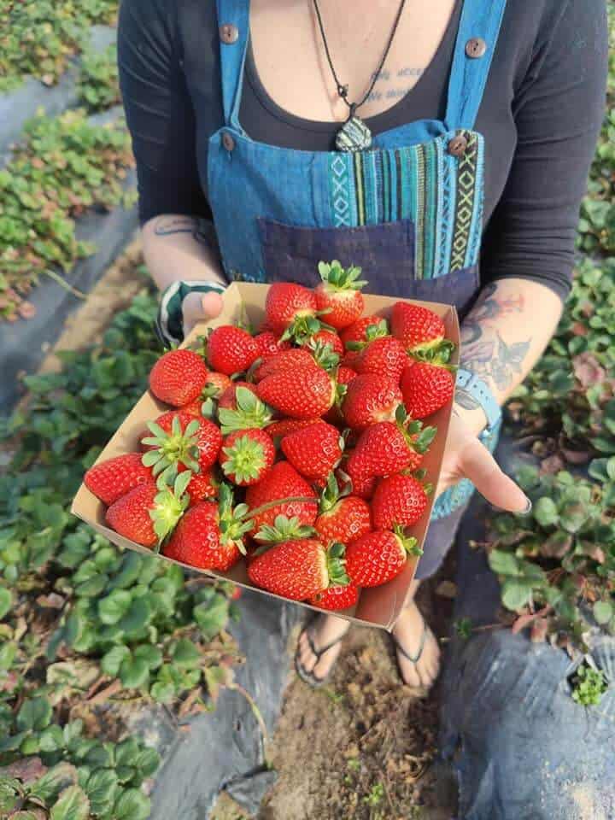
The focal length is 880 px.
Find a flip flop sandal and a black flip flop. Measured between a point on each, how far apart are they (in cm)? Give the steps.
Flip flop sandal: pixel (407, 653), depth ≈ 162.6 cm
Black flip flop: pixel (319, 655), depth ≈ 164.7 cm
Difference in the image plane ≈ 16.5 cm
Depth difference = 164.7 - 162.6 = 2.1 cm
Total distance = √(difference in the image plane² + depth difference²) = √(16.5² + 2.1²) = 16.6 cm
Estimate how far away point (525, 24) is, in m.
1.004
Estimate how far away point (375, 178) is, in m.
1.084
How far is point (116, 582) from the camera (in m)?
1.402
